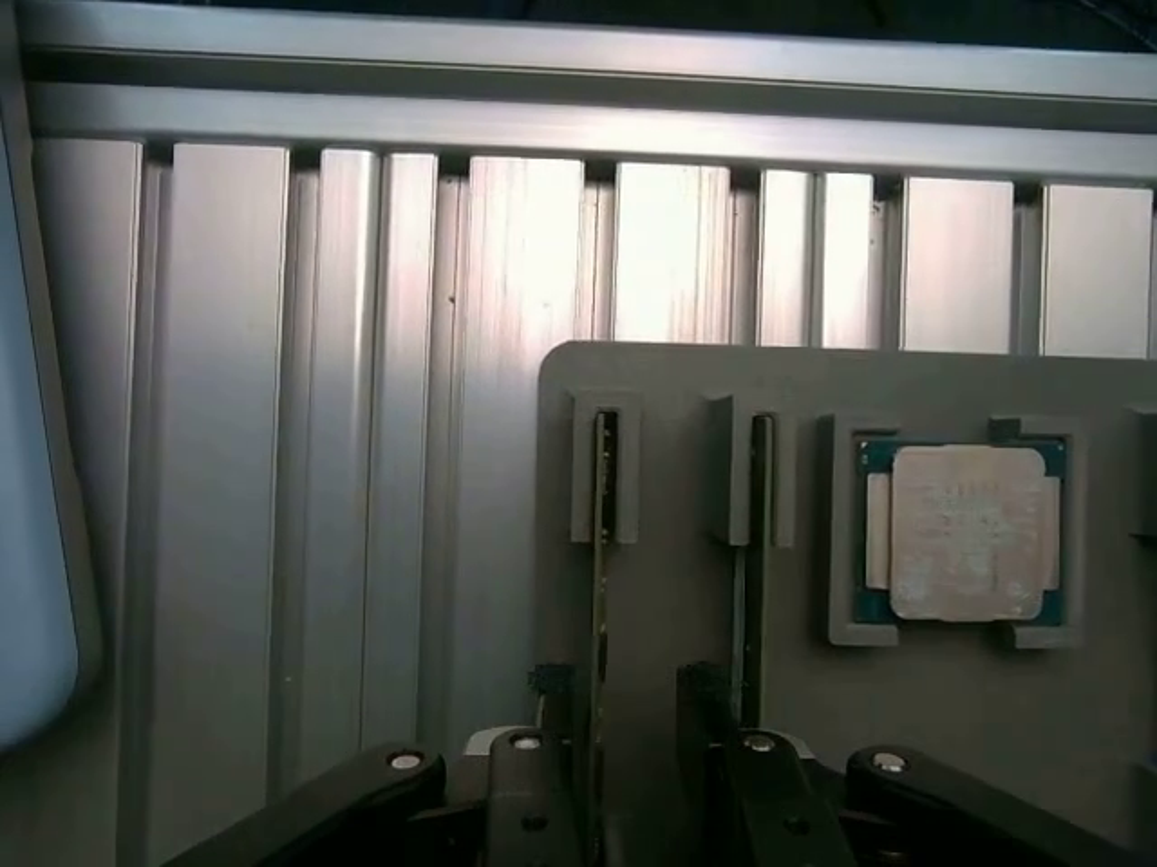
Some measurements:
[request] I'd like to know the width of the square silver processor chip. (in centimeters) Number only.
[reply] 4.8
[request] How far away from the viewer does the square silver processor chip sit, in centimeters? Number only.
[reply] 17.3
